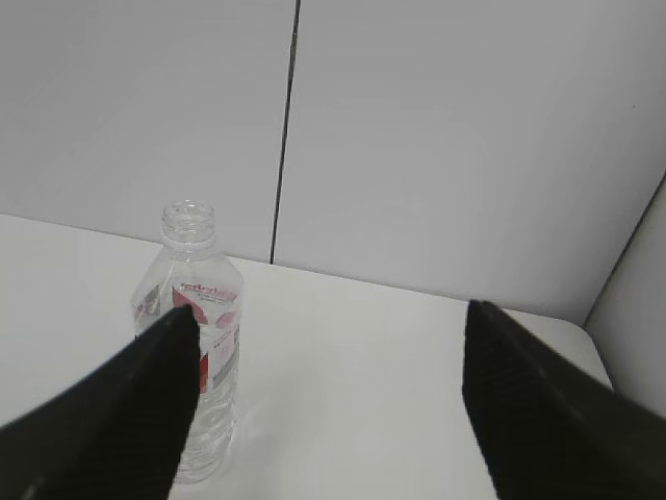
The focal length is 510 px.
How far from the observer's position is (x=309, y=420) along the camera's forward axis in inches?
17.93

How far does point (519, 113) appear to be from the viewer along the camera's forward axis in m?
0.496

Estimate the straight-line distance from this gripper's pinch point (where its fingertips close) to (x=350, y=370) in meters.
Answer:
0.405

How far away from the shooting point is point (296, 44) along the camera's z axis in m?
0.482

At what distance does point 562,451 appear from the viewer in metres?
0.072

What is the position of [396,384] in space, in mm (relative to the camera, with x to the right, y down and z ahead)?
(61, 151, 504)

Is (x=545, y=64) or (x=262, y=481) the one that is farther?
(x=545, y=64)

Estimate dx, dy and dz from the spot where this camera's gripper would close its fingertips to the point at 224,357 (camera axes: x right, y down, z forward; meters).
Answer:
(-0.071, 0.056, 0.211)

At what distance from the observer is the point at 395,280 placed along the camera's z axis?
0.625 meters

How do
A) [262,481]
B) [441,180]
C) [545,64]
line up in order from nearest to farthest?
1. [262,481]
2. [545,64]
3. [441,180]

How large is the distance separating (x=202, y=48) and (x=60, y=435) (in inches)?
18.81

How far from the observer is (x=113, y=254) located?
60.1cm

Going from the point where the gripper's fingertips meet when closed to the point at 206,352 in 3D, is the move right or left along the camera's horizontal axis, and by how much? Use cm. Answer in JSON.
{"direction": "left", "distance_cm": 7.8}

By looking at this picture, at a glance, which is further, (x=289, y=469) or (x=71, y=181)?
(x=71, y=181)

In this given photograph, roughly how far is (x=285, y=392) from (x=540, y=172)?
33.6cm

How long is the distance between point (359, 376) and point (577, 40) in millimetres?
369

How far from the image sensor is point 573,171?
524mm

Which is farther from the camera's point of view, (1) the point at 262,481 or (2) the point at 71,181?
(2) the point at 71,181

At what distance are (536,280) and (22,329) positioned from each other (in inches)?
21.59

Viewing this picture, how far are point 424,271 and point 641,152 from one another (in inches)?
10.03

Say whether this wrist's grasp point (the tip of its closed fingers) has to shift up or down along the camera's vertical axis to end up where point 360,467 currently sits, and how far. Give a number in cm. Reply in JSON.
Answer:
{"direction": "down", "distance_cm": 17.0}

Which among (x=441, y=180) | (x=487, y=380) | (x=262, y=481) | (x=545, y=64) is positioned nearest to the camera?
(x=487, y=380)

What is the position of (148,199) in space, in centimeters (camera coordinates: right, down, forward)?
(-21.9, -3.7, 59.9)

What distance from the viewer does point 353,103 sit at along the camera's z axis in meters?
0.507

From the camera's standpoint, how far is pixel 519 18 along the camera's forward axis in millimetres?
450

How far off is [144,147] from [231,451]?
13.01 inches

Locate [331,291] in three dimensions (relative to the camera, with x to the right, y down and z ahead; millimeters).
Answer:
(-5, 71, 605)
